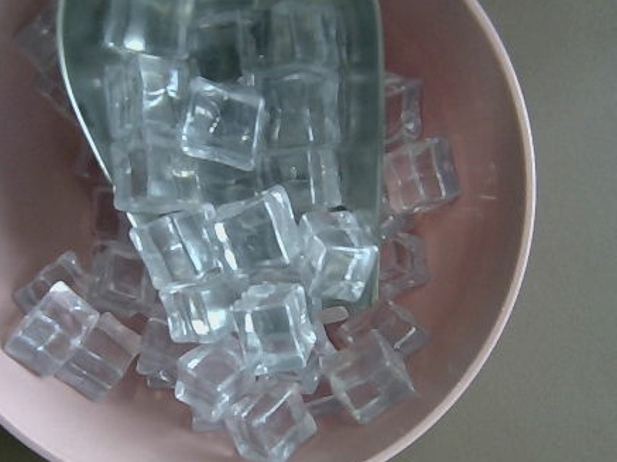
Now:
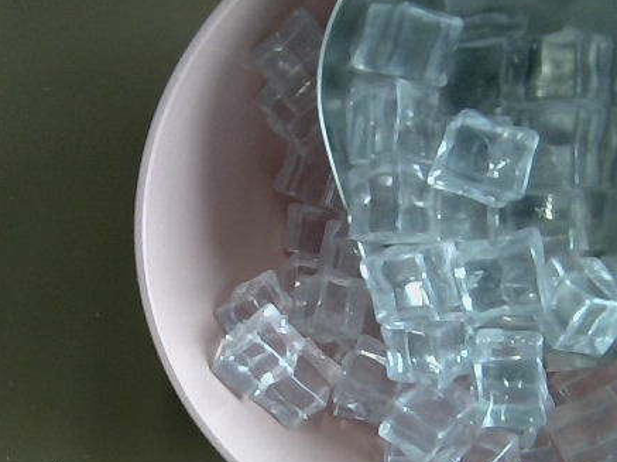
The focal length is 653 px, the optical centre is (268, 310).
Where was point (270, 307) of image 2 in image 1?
[59, 285]
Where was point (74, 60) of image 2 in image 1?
out of view
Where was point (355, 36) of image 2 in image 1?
[105, 15]
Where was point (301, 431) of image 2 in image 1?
[108, 403]
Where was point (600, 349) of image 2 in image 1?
[356, 294]
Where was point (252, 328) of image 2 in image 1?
[44, 307]
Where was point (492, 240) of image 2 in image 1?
[248, 201]
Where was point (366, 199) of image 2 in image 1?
[128, 171]
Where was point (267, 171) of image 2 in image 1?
[64, 157]
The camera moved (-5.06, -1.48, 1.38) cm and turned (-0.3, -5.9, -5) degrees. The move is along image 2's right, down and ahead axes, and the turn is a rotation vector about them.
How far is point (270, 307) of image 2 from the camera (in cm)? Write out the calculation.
In image 1: (59, 285)
Lens distortion: small
Corrected for the turn = (59, 285) rotated by (0.3, 5.9, 5) degrees = (134, 268)
Shift in x = 134 - 270 = -136 px
Pixels from centre = 134 - 268 = -134 px
Depth = (focal length * move right - pixels from centre * move ahead) / shift = (653 * (-5.06) - (-134) * 1.38) / (-136) = (-3304.18 - (-184.92)) / (-136) = -3119.26 / (-136) = 22.9 cm
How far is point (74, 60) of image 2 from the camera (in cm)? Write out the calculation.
In image 1: out of view, so can't triangulate
Estimated depth ~ 29.6 cm
